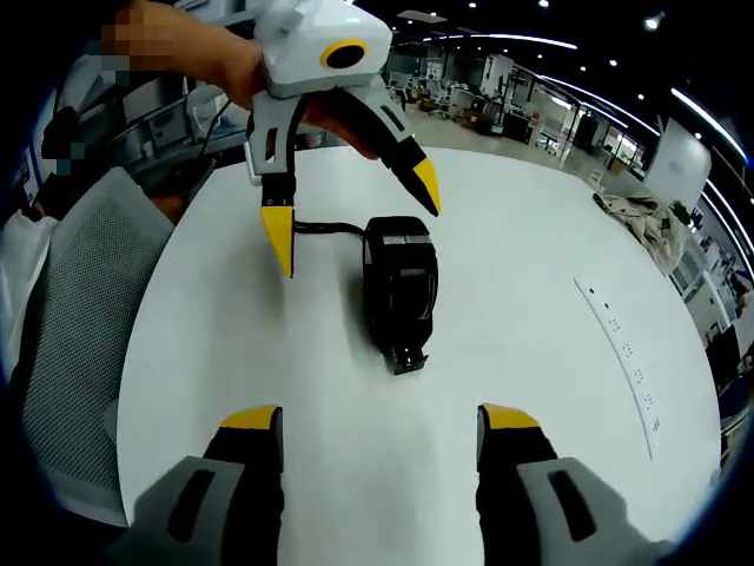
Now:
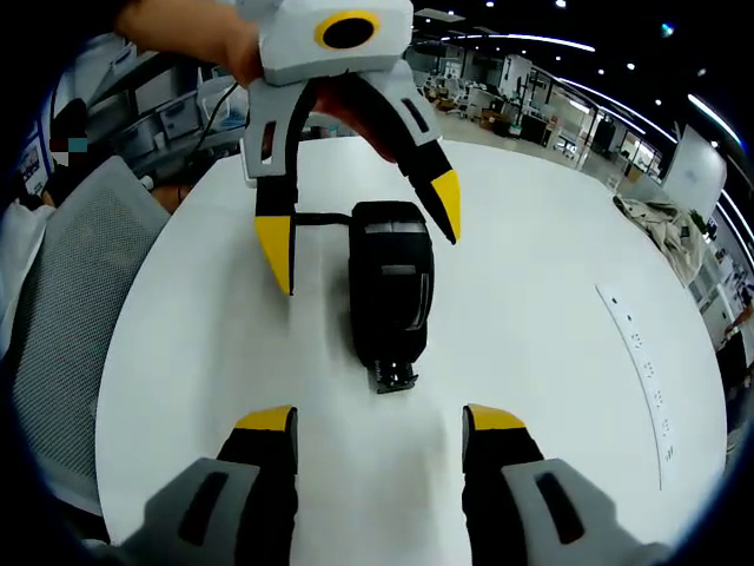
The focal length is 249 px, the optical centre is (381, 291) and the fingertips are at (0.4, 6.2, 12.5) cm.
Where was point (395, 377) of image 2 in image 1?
[408, 360]
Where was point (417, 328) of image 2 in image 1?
[426, 317]
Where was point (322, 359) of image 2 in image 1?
[327, 355]
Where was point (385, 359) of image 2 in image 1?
[399, 344]
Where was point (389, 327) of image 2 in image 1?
[403, 317]
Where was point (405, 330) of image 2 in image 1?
[416, 320]
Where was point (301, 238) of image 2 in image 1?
[305, 245]
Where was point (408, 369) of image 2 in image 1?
[418, 352]
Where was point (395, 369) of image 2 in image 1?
[408, 353]
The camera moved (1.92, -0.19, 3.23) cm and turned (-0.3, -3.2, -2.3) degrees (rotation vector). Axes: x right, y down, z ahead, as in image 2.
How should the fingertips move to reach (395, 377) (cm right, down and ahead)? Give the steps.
Match in image 1: (408, 360)
Lens distortion: small
Corrected for the turn = (408, 360) rotated by (0.3, 3.2, 2.3) degrees = (419, 360)
Parallax in x = 419 - 395 = 24 px
Pixels from centre = 419 - 381 = 38 px
Depth = (focal length * move right - pixels from centre * move ahead) / parallax = (249 * 1.92 - 38 * 3.23) / 24 = (478.08 - 122.74) / 24 = 355.34 / 24 = 14.8 cm
Right of the camera: about 0.9 cm
Down from the camera: about 5.4 cm
From the fingertips = (right, down, depth) - fingertips = (0.9, 5.4, 14.8) - (0.4, 6.2, 12.5) = (0.5, -0.8, 2.3) cm
Between the fingers? no
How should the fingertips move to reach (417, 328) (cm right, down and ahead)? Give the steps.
Match in image 1: (426, 317)
Lens distortion: small
Corrected for the turn = (426, 317) rotated by (0.3, 3.2, 2.3) degrees = (439, 318)
Parallax in x = 439 - 417 = 22 px
Pixels from centre = 439 - 381 = 58 px
Depth = (focal length * move right - pixels from centre * move ahead) / parallax = (249 * 1.92 - 58 * 3.23) / 22 = (478.08 - 187.34) / 22 = 290.74 / 22 = 13.2 cm
Right of the camera = (x - centre x) * depth / focal length = (417 - 381) * 13.2 / 249 = 1.9 cm
Down from the camera = (y - centre y) * depth / focal length = (328 - 291) * 13.2 / 249 = 2.0 cm
From the fingertips = (right, down, depth) - fingertips = (1.9, 2.0, 13.2) - (0.4, 6.2, 12.5) = (1.5, -4.2, 0.7) cm
Between the fingers? no
